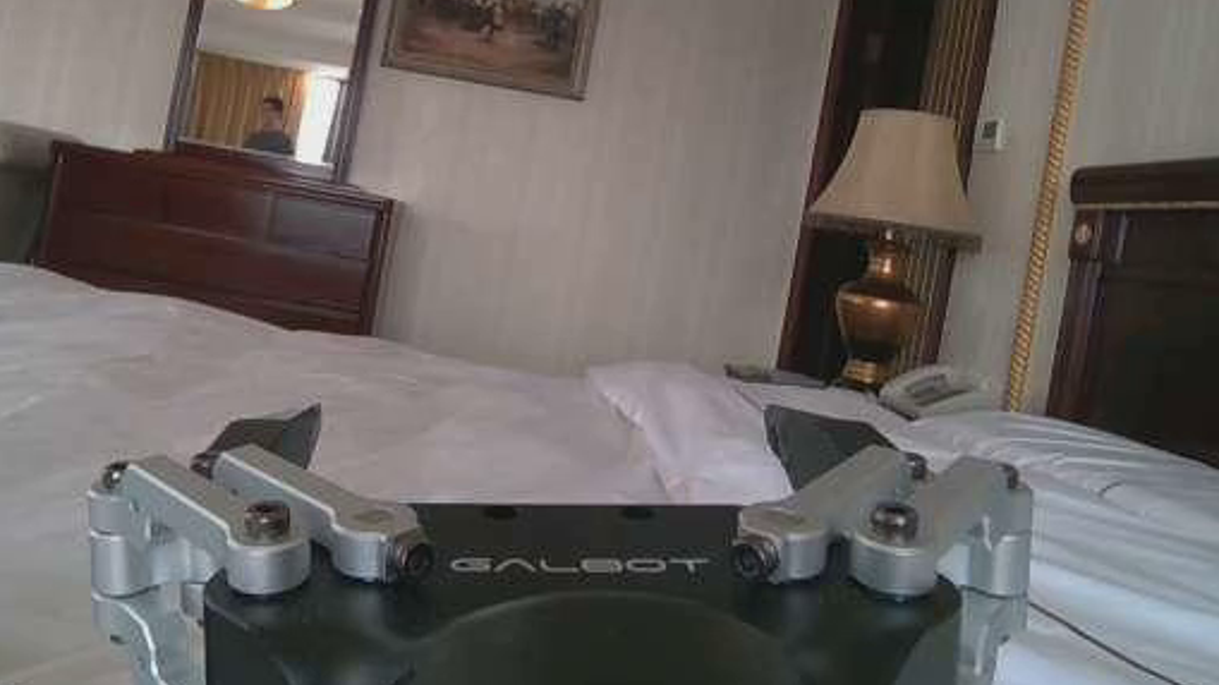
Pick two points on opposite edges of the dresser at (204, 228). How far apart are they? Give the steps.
Physical span ≈ 115.2 cm
Endpoints: (50, 194), (384, 268)
Span in the image = √((384 − 50)² + (268 − 194)²) = 342 px
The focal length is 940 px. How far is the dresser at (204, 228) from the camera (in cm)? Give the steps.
Distance from the camera = focal length × physical span ÷ span in the image = 940 × 115.2 ÷ 342 = 316.6 cm
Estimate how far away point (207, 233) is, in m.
3.160
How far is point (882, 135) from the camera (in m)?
2.383
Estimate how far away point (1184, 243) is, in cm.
167.3
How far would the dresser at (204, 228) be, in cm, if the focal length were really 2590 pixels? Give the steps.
Distance from the camera = focal length × physical span ÷ span in the image = 2590 × 115.2 ÷ 342 = 872.4 cm
